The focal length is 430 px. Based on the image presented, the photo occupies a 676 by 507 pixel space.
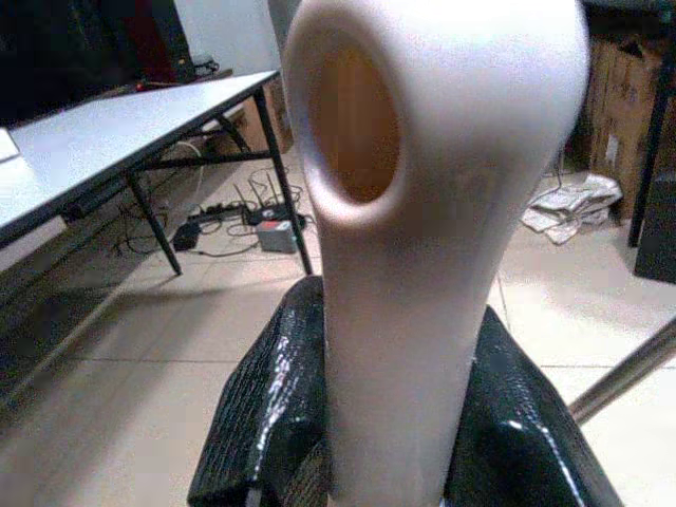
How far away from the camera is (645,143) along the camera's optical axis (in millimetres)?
1134

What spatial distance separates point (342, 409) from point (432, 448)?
0.014 metres

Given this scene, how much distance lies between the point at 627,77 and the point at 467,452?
145.8 cm

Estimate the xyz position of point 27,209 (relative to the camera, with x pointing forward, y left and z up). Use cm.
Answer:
(54.5, 39.9, 5.8)

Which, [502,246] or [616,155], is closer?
[502,246]

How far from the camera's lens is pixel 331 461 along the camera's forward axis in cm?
6.8

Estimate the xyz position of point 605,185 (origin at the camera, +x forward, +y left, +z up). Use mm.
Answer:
(1291, -795, 210)

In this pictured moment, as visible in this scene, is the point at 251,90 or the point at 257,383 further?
the point at 251,90

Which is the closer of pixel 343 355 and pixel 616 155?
pixel 343 355

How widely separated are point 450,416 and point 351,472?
0.060ft

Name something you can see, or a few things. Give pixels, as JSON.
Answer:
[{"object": "cream broom handle", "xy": [402, 212]}]

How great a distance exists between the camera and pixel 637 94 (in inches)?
44.28

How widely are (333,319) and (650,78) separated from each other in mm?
1338

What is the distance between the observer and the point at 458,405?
62 millimetres

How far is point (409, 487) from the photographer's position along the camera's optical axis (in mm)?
67

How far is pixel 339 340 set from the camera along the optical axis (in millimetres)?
59

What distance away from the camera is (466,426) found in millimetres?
63

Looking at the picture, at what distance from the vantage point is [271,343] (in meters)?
0.066
